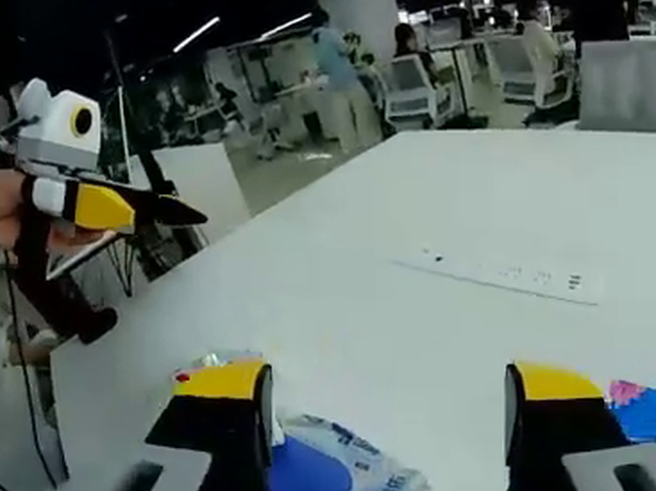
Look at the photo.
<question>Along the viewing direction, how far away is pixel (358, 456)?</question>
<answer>29.5 centimeters</answer>
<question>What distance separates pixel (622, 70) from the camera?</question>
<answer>98.7 centimeters</answer>
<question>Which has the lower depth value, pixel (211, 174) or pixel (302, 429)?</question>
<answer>pixel (302, 429)</answer>
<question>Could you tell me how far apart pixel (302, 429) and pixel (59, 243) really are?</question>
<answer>28.7 centimeters</answer>
